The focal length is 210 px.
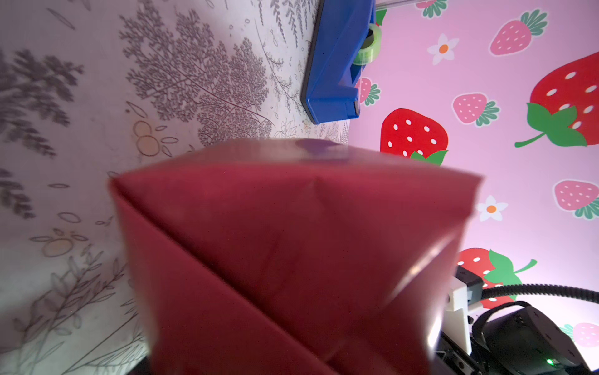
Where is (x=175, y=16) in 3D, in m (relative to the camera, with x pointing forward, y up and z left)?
(0.110, 0.088, 0.060)

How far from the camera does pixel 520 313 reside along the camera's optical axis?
0.26 meters

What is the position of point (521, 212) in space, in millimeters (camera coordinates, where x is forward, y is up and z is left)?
(511, -34, -566)

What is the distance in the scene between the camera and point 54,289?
0.08m

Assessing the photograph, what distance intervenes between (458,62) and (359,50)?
1.467ft

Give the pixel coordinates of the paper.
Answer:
(292, 259)

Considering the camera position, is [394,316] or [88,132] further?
[88,132]

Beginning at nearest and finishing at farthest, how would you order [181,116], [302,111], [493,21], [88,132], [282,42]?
[88,132], [181,116], [282,42], [302,111], [493,21]

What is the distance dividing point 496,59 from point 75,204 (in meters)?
0.77

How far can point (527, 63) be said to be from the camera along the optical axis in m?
0.48

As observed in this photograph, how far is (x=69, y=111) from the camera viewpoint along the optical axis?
79mm

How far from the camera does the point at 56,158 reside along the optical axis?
0.253ft

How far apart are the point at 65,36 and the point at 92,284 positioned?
0.09 meters

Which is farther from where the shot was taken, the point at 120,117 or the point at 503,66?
the point at 503,66

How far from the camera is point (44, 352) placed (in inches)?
3.20

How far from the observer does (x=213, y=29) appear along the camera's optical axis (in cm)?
13.2

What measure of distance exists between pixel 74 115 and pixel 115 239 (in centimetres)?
5.2

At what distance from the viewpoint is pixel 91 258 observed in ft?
0.30
